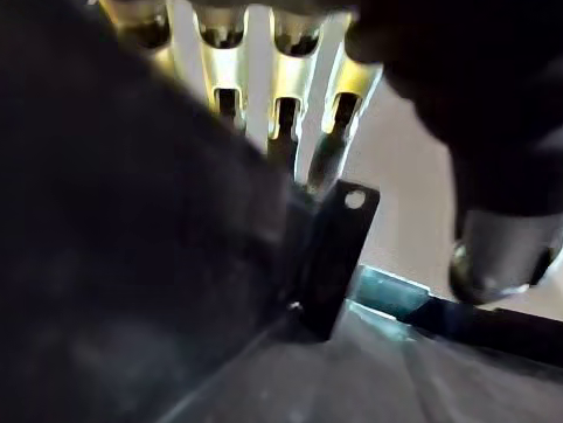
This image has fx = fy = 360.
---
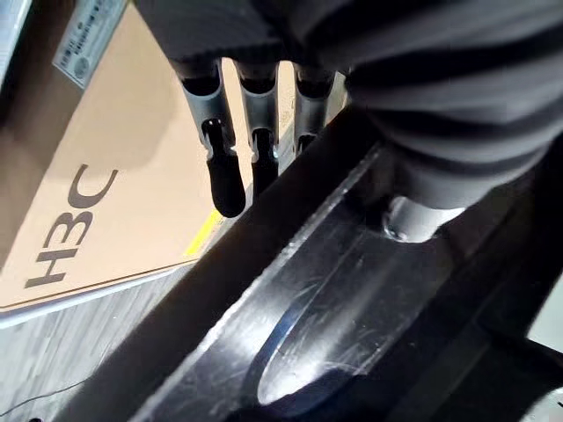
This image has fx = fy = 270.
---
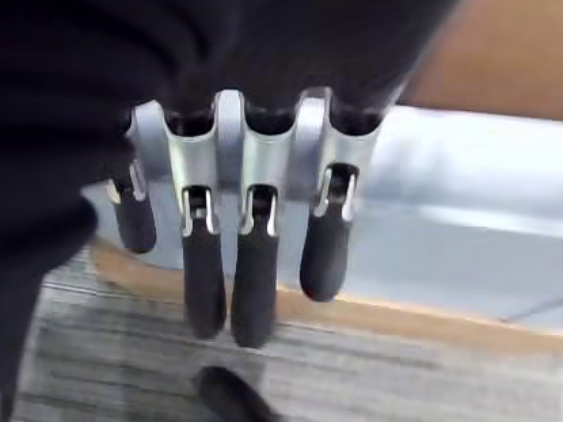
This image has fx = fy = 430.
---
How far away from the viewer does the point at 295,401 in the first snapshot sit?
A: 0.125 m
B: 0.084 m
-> B: 0.084 m
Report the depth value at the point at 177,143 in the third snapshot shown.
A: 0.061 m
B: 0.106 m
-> B: 0.106 m
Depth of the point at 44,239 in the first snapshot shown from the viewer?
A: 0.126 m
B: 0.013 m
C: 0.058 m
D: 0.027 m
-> C: 0.058 m
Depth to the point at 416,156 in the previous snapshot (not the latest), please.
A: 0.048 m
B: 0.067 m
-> B: 0.067 m
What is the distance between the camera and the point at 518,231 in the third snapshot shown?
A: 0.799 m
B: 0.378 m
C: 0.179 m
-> C: 0.179 m
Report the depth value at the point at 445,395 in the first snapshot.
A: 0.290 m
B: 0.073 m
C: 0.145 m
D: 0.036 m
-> C: 0.145 m
